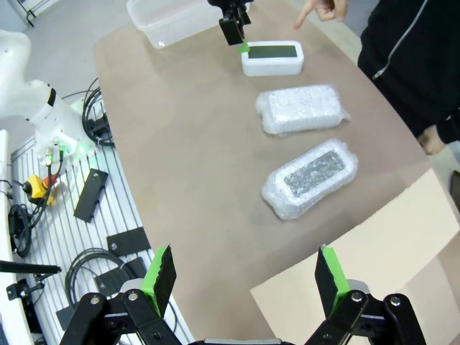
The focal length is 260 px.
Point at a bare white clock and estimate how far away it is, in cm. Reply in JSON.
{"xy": [272, 57], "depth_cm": 52.1}
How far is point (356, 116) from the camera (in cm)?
50.6
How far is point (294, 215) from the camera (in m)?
0.420
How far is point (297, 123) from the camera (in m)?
0.471
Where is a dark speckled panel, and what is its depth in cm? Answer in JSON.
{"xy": [310, 177], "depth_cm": 42.2}
